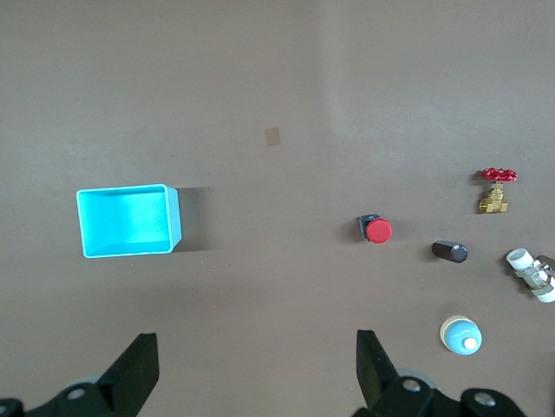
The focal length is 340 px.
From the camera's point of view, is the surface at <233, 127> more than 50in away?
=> no
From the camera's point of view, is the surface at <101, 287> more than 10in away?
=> yes
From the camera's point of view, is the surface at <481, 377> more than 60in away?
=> no
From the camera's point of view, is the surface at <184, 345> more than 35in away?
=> no
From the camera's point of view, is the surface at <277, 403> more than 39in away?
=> no
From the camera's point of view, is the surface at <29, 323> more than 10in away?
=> yes
